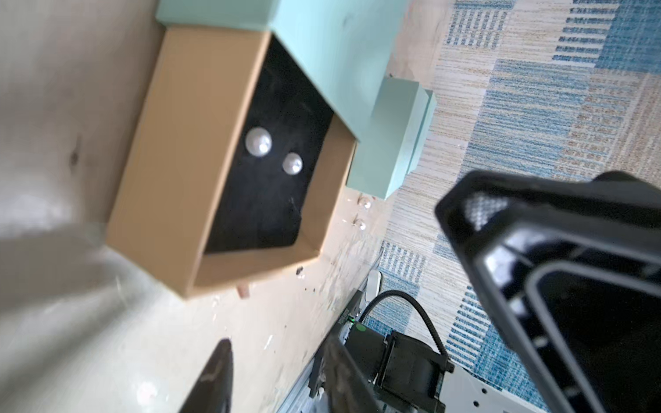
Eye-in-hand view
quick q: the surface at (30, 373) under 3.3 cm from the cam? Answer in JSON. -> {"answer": false}
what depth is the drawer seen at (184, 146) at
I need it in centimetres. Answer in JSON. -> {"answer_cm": 6}
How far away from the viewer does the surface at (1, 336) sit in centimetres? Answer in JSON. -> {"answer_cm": 5}
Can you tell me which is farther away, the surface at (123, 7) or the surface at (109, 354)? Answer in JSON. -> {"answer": "surface at (109, 354)"}
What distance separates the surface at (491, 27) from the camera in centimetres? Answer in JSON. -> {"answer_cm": 60}
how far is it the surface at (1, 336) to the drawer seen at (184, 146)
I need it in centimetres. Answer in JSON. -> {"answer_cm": 5}
